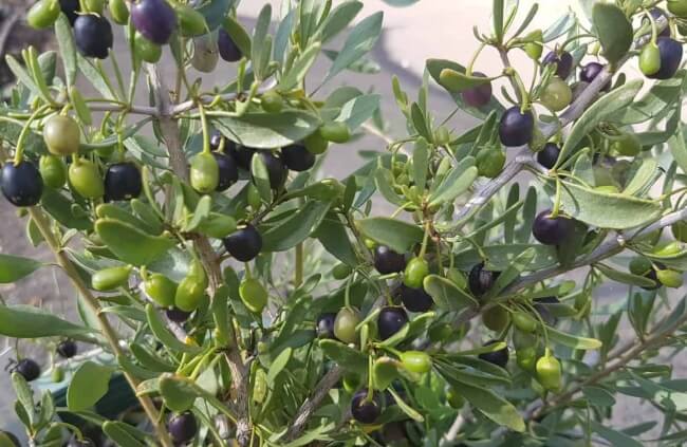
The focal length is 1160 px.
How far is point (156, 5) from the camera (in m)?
0.272
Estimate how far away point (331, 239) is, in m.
0.340
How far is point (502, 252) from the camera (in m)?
0.337
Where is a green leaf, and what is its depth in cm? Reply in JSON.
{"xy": [606, 207], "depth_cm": 30.7}
